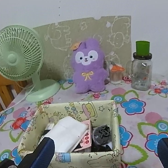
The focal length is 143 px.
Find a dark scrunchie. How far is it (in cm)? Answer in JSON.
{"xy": [102, 133], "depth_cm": 30.2}
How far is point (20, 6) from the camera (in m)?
0.470
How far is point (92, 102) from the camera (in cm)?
34.1
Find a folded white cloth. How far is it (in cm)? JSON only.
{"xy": [67, 134], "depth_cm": 27.9}
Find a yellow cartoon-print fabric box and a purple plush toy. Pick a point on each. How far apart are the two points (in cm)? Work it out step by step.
Yellow cartoon-print fabric box: at (88, 161), depth ≈ 22.4 cm
Purple plush toy: at (88, 66), depth ≈ 52.9 cm
Gap in the image plane ≈ 23.3 cm
Depth gap = 52.9 - 22.4 = 30.5 cm
Straight-line distance = √(gap in the image plane² + depth gap²) = √(23.3² + 30.5²) = 38.4 cm
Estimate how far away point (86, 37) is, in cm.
57.4
